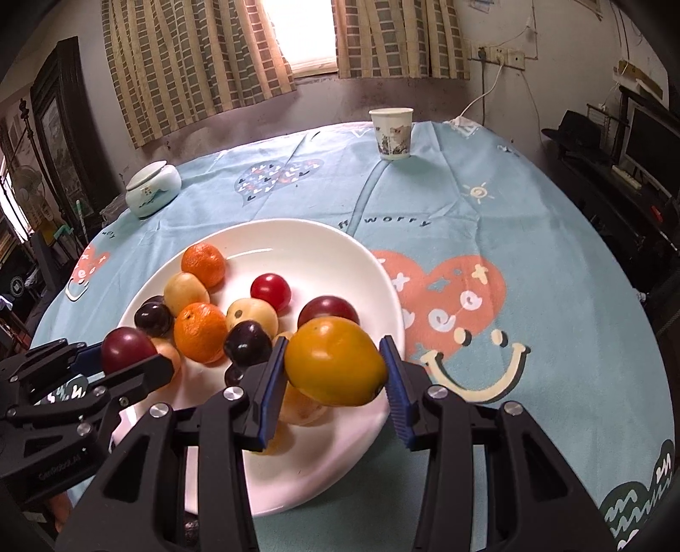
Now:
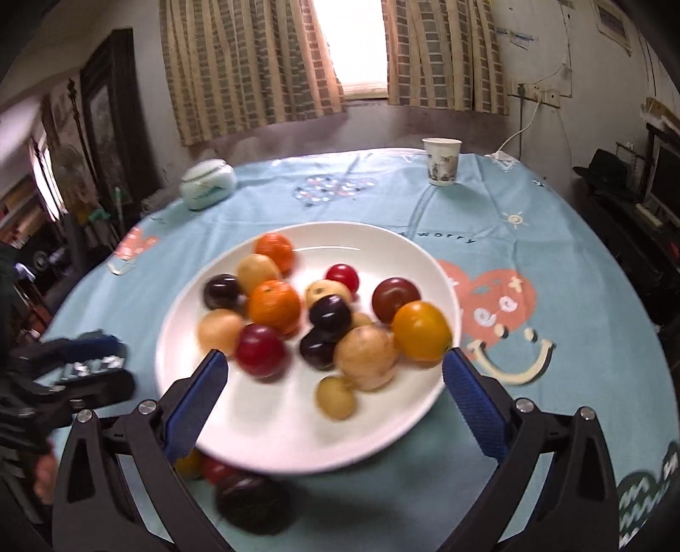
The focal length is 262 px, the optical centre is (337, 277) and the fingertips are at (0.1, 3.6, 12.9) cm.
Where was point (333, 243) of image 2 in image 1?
[266, 246]
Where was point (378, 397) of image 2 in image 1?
[314, 429]
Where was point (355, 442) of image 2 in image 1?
[293, 479]
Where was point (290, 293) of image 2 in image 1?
[212, 317]
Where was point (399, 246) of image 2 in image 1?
[335, 243]
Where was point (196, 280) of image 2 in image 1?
[134, 302]
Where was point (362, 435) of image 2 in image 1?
[300, 471]
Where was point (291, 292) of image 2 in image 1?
[213, 315]
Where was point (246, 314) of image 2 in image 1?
[174, 342]
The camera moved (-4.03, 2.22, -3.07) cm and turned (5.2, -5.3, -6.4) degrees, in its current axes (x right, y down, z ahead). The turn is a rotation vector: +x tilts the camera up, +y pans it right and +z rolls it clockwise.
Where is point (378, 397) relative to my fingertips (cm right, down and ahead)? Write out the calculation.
Match in image 1: (314, 429)
Lens distortion: too large to triangulate
Depth: about 16.3 cm
Right of the camera: about 2.8 cm
Down from the camera: about 8.2 cm
Offset = (right, down, depth) - fingertips = (2.8, 8.2, 16.3) - (0.1, 3.6, 12.9) = (2.7, 4.6, 3.4) cm
If I closed now, would that point be between the fingertips? no
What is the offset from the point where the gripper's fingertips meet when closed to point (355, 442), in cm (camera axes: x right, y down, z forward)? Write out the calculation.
Match in image 1: (293, 479)
Lens distortion: too large to triangulate
Depth: about 12.8 cm
Right of the camera: about 1.1 cm
Down from the camera: about 9.5 cm
Offset = (right, down, depth) - fingertips = (1.1, 9.5, 12.8) - (0.1, 3.6, 12.9) = (1.0, 5.9, -0.1) cm
If I closed now, would that point be between the fingertips? no
